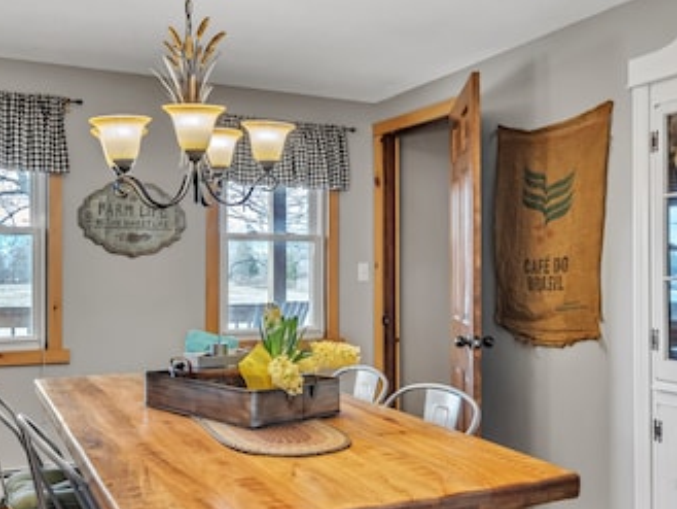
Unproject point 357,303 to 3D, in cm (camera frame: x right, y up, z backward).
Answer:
(12, -33, -499)

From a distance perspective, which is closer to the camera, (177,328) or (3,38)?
(3,38)

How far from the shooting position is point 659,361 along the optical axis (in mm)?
3104

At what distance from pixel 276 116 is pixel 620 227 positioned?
2.28 metres

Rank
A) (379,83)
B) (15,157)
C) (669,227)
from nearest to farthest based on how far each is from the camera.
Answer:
(669,227)
(15,157)
(379,83)

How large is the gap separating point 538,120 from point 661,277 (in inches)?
40.5

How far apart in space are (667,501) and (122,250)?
2995 millimetres

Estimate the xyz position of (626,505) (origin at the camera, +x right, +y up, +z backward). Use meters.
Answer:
(1.22, -1.07, -3.24)

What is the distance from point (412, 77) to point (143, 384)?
8.14 ft

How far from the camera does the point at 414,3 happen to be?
331 cm

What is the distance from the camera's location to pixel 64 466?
5.76ft

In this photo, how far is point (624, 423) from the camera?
3.26 meters

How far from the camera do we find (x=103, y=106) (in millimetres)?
4244

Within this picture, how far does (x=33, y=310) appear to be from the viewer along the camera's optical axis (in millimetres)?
4042

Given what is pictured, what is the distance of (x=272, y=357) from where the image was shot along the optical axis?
7.61 ft

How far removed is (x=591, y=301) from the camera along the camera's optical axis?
11.3 feet

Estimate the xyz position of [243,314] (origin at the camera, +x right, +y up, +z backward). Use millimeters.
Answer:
(-592, -372, -4640)

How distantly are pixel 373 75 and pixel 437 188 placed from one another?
112cm

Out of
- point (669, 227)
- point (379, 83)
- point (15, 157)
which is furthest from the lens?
point (379, 83)

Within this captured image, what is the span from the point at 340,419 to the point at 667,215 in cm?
164

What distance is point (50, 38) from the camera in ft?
12.1

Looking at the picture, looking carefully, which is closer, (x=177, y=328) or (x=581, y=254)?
(x=581, y=254)

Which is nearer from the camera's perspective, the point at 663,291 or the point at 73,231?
the point at 663,291
